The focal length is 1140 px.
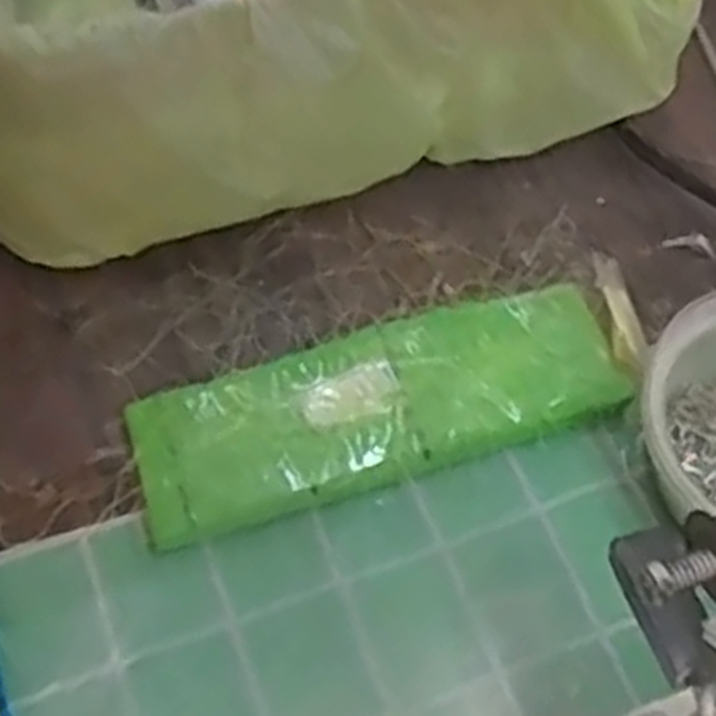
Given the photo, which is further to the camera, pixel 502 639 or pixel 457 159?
pixel 457 159

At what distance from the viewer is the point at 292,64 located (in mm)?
395

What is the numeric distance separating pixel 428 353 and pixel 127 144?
0.132 meters

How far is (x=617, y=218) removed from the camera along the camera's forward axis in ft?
1.568

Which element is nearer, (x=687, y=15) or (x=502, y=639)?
(x=502, y=639)

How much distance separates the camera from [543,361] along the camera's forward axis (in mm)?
428

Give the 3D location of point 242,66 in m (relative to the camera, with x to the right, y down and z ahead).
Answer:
(-0.040, -0.101, 0.389)

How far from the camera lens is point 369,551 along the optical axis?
39.8cm

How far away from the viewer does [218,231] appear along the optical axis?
456 mm

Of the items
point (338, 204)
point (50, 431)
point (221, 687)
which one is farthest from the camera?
point (338, 204)

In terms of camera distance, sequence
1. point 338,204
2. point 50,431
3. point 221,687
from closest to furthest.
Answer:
point 221,687, point 50,431, point 338,204

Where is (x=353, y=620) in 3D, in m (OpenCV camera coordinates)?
(-0.001, 0.087, 0.389)

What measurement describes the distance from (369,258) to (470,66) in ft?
0.284

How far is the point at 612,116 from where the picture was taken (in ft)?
1.554

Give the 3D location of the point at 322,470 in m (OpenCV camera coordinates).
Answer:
(-0.012, 0.039, 0.402)

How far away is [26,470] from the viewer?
1.349 feet

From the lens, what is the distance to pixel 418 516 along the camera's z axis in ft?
1.326

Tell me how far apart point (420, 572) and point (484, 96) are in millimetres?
190

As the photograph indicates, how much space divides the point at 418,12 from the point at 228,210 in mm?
104

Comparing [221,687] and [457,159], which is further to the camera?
[457,159]

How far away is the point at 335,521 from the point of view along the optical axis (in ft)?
1.310

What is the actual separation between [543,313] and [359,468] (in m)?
0.097
